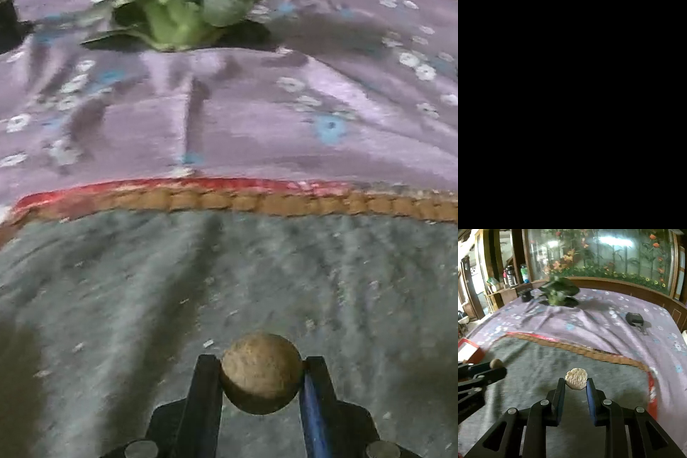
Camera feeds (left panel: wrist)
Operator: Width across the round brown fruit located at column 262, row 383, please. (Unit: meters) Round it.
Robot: 0.02 m
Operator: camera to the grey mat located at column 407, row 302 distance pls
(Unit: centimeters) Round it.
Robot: 19 cm
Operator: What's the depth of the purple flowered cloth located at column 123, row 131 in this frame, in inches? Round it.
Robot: 11 in
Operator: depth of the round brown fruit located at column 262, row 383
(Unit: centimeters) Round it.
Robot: 11 cm
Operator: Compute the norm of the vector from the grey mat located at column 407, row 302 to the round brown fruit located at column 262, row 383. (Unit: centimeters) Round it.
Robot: 11 cm
